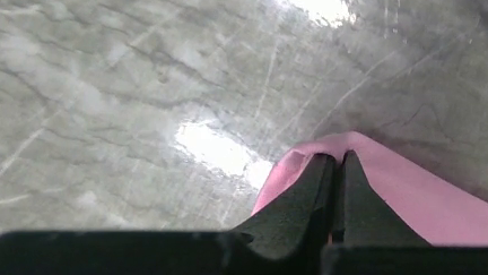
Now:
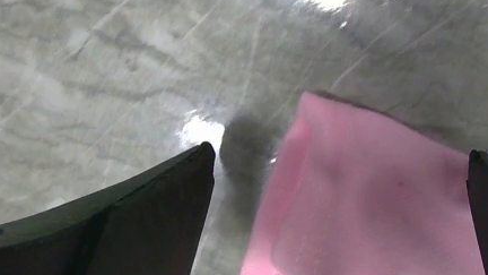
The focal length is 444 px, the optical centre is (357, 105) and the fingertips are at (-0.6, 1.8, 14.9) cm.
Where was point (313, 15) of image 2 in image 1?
[323, 42]
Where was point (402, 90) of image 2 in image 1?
[396, 110]
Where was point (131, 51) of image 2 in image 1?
[164, 65]
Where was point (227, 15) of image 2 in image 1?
[249, 38]
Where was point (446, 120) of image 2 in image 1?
[433, 137]
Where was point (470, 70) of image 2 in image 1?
[455, 95]
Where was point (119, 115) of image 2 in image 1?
[149, 121]
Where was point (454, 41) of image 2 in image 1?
[442, 69]
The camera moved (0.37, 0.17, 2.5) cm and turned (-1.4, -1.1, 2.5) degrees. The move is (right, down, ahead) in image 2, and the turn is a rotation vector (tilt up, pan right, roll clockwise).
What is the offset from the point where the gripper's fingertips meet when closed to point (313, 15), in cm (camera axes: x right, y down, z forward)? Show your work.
In image 1: (323, 42)
Lens distortion: small
With the camera's turn undone = (323, 42) rotated by (1.4, 1.1, -2.5) degrees = (328, 32)
Disparity in y = 32 - 15 = 17 px
Pixels from centre = 32 - 105 = -73 px
Depth = (focal length * move down - pixels from centre * move ahead) / disparity = (444 * 0.17 - (-73) * 2.5) / 17 = (75.48 - (-182.5)) / 17 = 257.98 / 17 = 15.2 cm
Right of the camera = (x - centre x) * depth / focal length = (313 - 357) * 15.2 / 444 = -1.5 cm
Down from the camera = (y - centre y) * depth / focal length = (15 - 105) * 15.2 / 444 = -3.1 cm
From the fingertips = (right, down, depth) - fingertips = (-1.5, -3.1, 15.2) - (-0.6, 1.8, 14.9) = (-0.9, -4.9, 0.3) cm
Would closing now pinch that exact spot? no
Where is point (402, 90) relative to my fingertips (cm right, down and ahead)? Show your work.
In image 1: (396, 110)
Lens distortion: small
With the camera's turn undone = (396, 110) rotated by (1.4, 1.1, -2.5) degrees = (405, 97)
Disparity in y = 97 - 90 = 7 px, too small to triangulate
Depth: about 15.4 cm
Right of the camera = (x - centre x) * depth / focal length = (402 - 357) * 15.4 / 444 = 1.6 cm
Down from the camera = (y - centre y) * depth / focal length = (90 - 105) * 15.4 / 444 = -0.5 cm
From the fingertips = (right, down, depth) - fingertips = (1.6, -0.5, 15.4) - (-0.6, 1.8, 14.9) = (2.2, -2.3, 0.5) cm
Would closing now pinch that exact spot? no
